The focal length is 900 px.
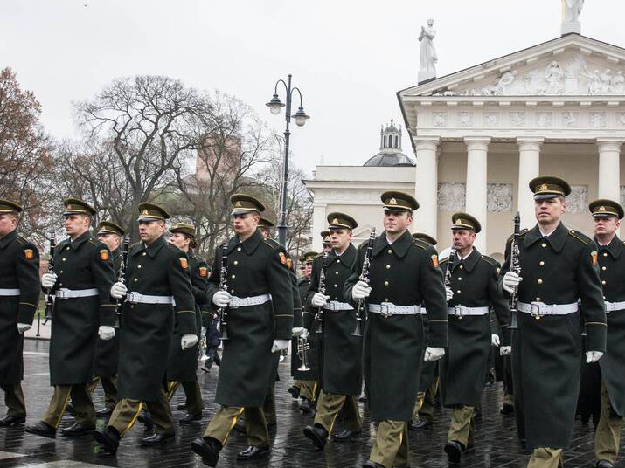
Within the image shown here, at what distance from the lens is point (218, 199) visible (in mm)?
51364

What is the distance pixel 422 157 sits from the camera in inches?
1771

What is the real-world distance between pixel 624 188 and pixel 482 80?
9.45m

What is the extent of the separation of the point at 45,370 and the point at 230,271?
10.9 m

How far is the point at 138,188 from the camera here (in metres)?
45.7

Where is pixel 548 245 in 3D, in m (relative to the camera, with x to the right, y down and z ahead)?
(1.88, 0.09, 7.15)

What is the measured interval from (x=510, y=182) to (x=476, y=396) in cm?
3932

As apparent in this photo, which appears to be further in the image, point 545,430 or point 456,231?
point 456,231

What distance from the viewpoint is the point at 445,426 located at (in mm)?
11560

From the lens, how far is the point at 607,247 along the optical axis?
8.56m

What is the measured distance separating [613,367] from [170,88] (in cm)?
4053

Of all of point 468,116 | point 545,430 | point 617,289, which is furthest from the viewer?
point 468,116

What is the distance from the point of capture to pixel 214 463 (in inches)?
293

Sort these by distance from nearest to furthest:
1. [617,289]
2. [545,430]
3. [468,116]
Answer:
[545,430] → [617,289] → [468,116]

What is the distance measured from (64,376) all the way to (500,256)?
3957 cm

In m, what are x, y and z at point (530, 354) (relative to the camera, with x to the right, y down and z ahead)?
(1.71, 0.95, 7.03)

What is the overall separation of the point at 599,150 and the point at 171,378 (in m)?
37.3

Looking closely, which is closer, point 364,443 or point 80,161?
point 364,443

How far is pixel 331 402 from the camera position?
9253 mm

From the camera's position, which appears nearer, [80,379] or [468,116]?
[80,379]

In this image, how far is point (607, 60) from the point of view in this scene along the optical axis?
4359 cm

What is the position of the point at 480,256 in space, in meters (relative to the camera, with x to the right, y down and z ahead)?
(1.89, 0.25, 10.14)

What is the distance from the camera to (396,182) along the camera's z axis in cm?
4908
